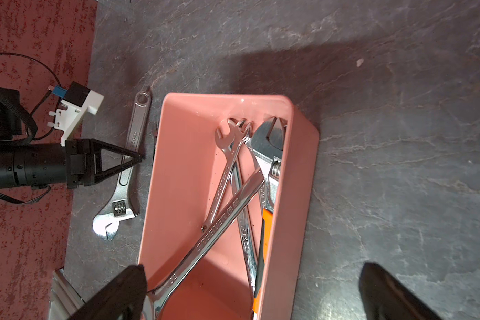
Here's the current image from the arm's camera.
The sideways and vertical offset from the gripper's axis to the storage box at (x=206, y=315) is 5.0 cm to the left and 19.2 cm down.
The long wrench at (x=116, y=212) is located 42.2 cm from the end effector's fingertips.
From the lens, the storage box is about 26.6 cm away.
